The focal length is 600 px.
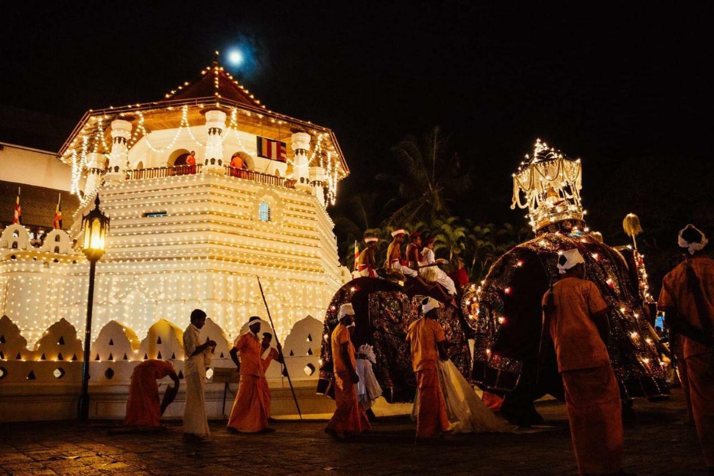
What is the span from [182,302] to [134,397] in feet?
31.3

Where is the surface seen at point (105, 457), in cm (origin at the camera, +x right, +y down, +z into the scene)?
(-210, 183, 500)

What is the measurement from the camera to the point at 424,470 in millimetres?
4109

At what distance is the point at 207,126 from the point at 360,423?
14.3 metres

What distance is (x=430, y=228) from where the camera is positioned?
27516 mm

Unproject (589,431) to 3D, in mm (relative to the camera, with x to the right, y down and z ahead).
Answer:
(1412, 1173, 3635)

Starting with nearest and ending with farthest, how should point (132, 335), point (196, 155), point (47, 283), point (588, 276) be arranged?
point (588, 276) → point (132, 335) → point (47, 283) → point (196, 155)

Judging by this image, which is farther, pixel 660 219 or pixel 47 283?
pixel 660 219

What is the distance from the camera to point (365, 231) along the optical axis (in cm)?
2928

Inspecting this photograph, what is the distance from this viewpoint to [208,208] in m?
17.7

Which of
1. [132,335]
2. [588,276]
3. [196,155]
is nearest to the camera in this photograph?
[588,276]

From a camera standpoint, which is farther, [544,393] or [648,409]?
[648,409]

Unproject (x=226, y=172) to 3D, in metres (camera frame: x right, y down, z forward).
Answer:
(-4.09, -2.06, 18.77)

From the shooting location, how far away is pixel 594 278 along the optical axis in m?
6.31

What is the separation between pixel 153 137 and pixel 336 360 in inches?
642

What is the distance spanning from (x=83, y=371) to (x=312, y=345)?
3408mm

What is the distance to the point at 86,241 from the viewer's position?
9664 millimetres

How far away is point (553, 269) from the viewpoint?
21.2 feet

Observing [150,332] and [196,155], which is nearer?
[150,332]

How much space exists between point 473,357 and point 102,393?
581 cm

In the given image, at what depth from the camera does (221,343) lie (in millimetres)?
9281

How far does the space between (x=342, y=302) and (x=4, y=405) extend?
498 centimetres

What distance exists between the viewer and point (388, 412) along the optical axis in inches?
396
